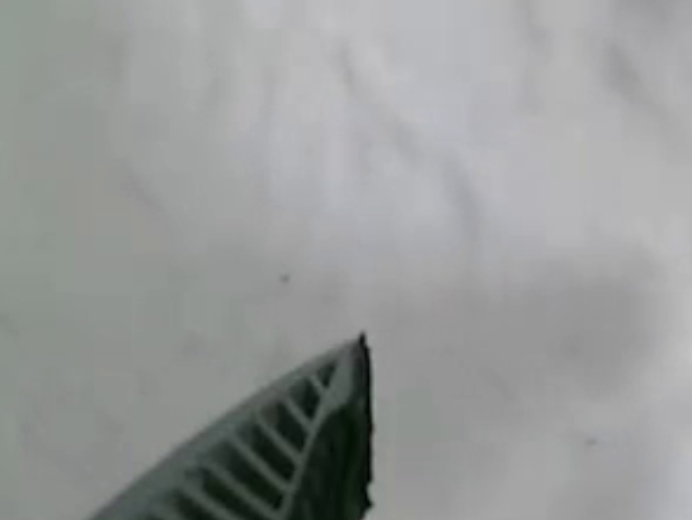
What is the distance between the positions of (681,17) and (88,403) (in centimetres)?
10.3

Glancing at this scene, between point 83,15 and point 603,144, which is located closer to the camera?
point 603,144

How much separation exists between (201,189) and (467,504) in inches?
2.36

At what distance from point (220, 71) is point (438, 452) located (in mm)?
65

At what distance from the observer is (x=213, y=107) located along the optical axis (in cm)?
16.0

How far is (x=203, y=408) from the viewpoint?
0.527ft

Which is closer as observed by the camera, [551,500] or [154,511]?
[154,511]

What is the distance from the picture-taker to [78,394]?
16.7 centimetres

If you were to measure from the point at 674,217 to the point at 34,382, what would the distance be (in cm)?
9.9

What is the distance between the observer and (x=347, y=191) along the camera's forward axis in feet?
0.506

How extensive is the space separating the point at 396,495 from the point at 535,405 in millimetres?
24

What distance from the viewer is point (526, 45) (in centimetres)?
14.6

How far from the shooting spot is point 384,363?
152mm

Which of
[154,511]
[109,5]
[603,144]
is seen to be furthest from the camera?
[109,5]

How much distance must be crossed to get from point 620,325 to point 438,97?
0.041 metres

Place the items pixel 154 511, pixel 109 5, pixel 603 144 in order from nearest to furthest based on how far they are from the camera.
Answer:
pixel 154 511
pixel 603 144
pixel 109 5

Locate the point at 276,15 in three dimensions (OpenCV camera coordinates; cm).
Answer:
(-1.0, -3.6, 15.8)

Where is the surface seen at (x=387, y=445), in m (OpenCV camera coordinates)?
(0.006, 0.026, 0.152)

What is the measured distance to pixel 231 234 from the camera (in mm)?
159

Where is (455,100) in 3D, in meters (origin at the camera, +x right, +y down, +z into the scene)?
(0.016, -0.023, 0.149)

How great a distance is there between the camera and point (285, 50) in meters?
0.157

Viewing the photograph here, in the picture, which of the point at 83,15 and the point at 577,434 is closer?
the point at 577,434

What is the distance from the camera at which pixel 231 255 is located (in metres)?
0.159
